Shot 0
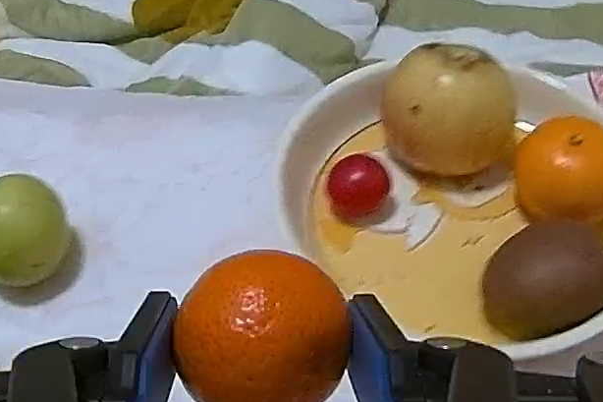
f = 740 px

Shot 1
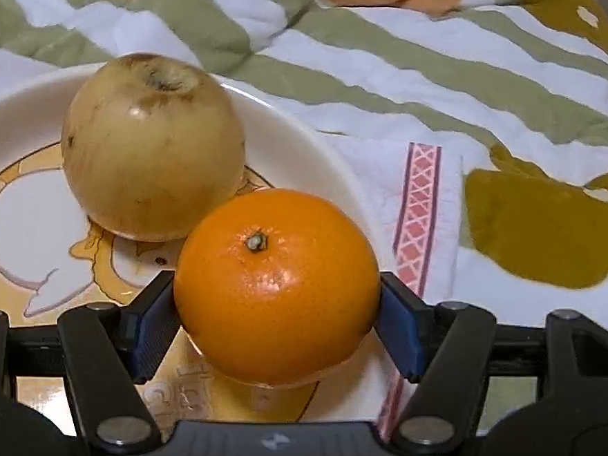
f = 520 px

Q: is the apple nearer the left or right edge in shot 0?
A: right
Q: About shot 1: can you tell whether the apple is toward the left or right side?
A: left
